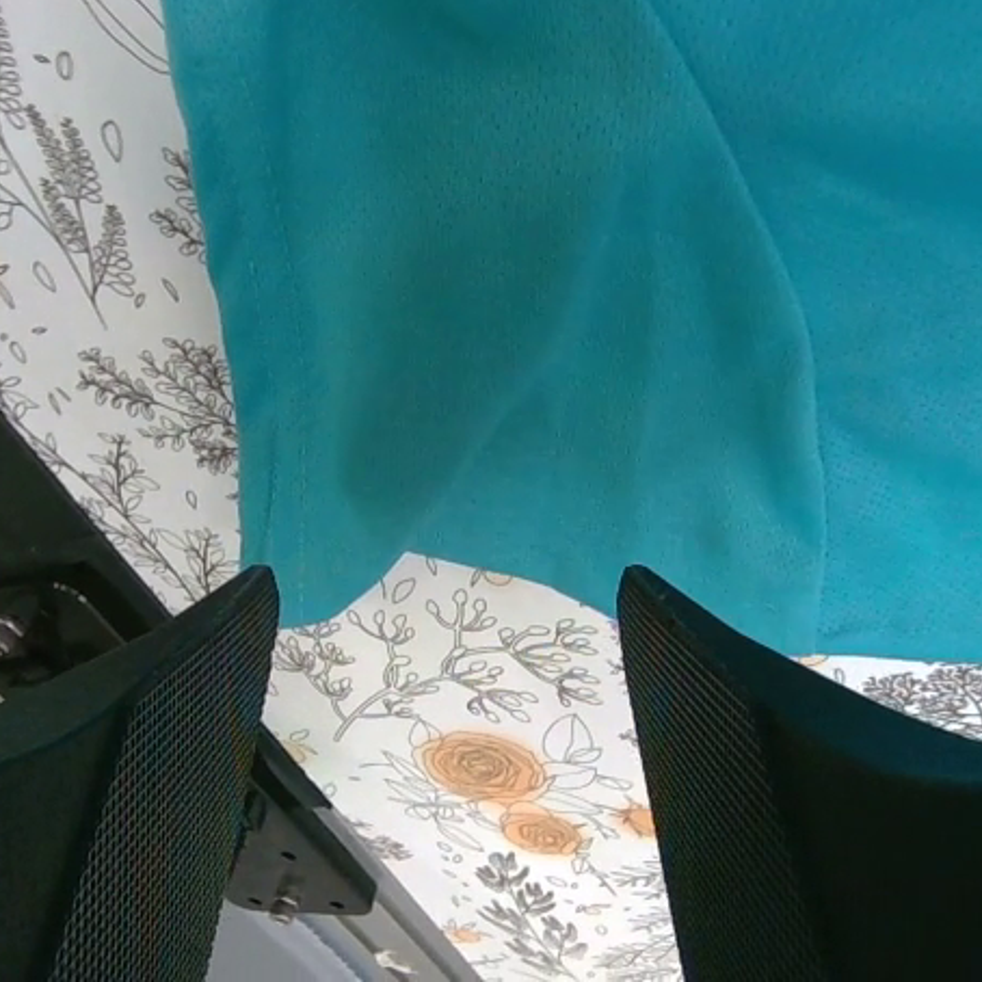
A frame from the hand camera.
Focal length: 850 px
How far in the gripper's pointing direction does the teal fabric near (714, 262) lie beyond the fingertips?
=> It's 32 mm.
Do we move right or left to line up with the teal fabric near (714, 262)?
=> Going by the photo, right.
